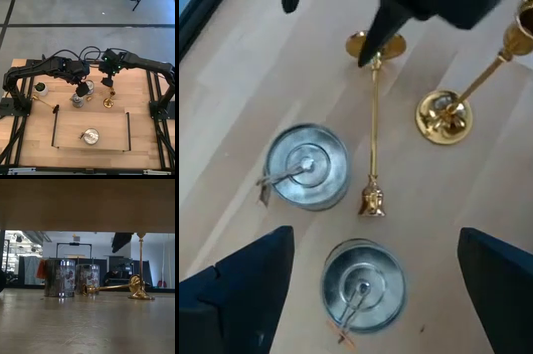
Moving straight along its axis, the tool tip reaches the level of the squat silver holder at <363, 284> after 13.7 centimetres.
